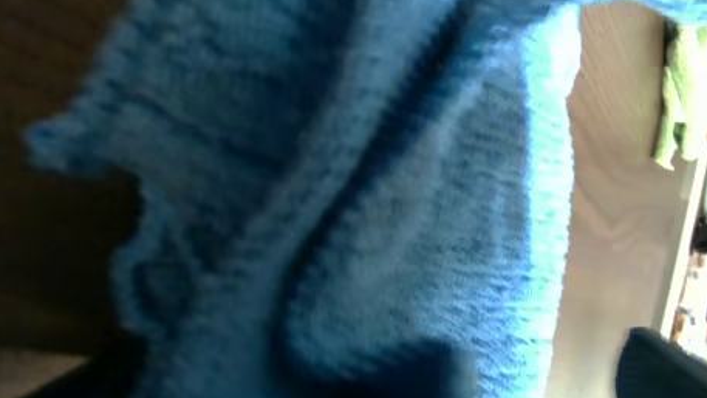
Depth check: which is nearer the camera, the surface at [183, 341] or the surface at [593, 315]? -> surface at [183, 341]
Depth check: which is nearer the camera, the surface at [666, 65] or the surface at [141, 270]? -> surface at [141, 270]
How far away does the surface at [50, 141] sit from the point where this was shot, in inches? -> 3.1
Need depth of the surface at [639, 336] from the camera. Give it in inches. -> 3.3
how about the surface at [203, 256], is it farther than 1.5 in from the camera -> Yes
